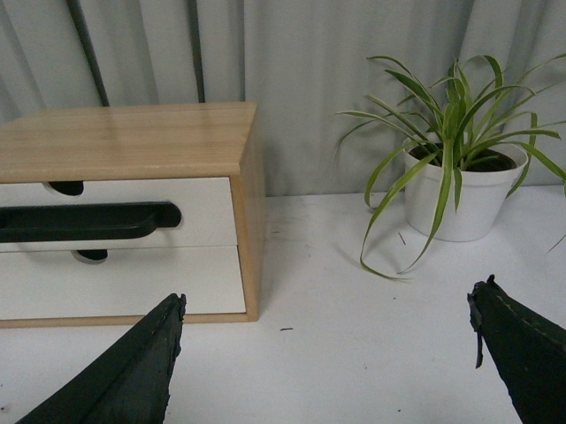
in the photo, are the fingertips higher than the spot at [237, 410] yes
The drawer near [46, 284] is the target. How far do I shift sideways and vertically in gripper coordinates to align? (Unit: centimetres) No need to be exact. left 28 centimetres, down 20 centimetres
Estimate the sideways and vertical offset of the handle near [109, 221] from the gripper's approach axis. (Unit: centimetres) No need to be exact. left 17 centimetres, down 10 centimetres
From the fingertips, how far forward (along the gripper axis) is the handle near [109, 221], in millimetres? 204 millimetres
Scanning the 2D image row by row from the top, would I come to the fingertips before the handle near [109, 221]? no
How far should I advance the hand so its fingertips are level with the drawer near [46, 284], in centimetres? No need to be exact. 23 centimetres
